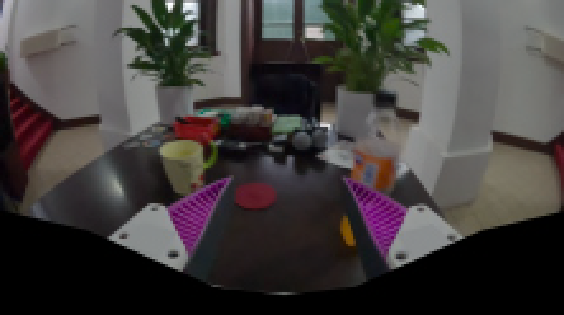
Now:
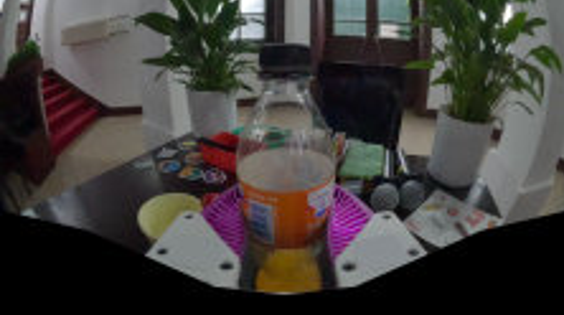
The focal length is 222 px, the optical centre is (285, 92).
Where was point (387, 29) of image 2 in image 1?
[313, 31]
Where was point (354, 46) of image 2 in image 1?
[281, 48]
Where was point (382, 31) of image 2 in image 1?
[308, 33]
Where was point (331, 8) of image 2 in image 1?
[260, 14]
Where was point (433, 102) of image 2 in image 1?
hidden
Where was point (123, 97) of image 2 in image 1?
[73, 108]
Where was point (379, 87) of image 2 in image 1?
[299, 80]
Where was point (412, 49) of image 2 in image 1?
[337, 48]
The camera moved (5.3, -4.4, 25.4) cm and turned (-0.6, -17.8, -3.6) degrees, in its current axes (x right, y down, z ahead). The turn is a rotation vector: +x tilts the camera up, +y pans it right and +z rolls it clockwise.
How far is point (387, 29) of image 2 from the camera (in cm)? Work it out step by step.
Match in image 1: (313, 31)
Lens distortion: too large to triangulate
Depth ≈ 302.4 cm
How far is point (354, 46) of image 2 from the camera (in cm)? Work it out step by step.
Match in image 1: (281, 48)
Lens distortion: small
Corrected for the turn = (281, 48) rotated by (0.6, 17.8, 3.6) degrees = (355, 46)
Disparity in x = 355 - 354 = 1 px, too small to triangulate
Depth ≈ 330.6 cm
